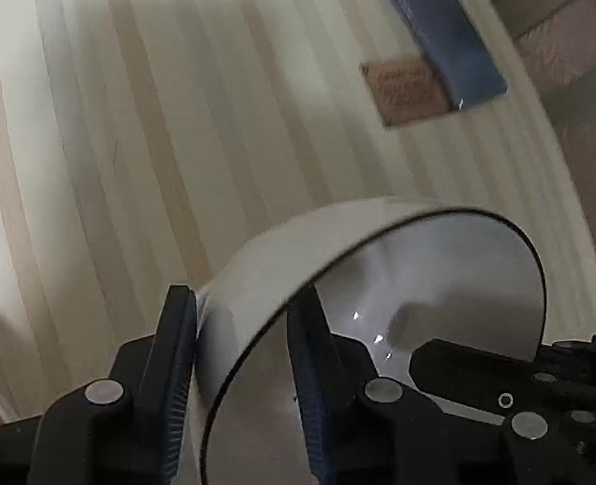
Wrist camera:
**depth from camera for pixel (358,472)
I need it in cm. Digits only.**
7.4

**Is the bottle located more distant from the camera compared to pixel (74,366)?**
Not in this picture

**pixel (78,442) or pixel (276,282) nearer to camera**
pixel (78,442)

